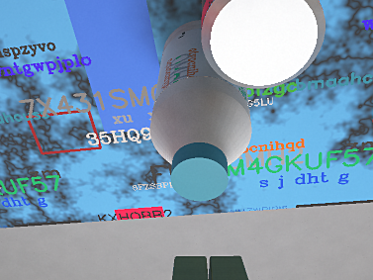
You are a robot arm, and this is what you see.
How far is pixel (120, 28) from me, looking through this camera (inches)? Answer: 13.5 inches
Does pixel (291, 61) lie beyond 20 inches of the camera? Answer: no
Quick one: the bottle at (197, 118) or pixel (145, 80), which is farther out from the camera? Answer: pixel (145, 80)
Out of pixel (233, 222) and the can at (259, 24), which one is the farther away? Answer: pixel (233, 222)
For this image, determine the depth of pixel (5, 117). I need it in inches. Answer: 15.6 inches
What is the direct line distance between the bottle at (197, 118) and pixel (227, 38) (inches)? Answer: 2.4 inches
